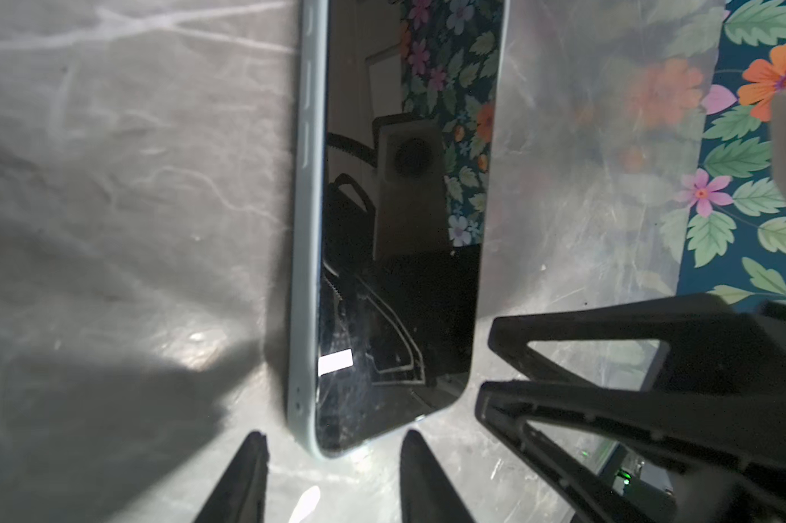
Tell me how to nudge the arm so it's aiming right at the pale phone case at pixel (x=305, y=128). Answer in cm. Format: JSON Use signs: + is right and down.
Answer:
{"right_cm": -0.7, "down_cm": -6.6}
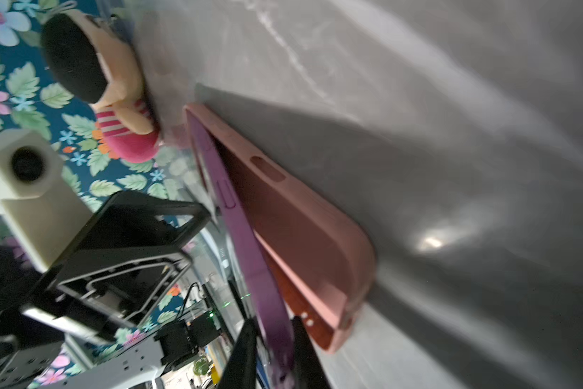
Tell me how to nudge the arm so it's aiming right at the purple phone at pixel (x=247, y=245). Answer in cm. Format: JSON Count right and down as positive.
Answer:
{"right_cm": -0.7, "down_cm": -3.7}
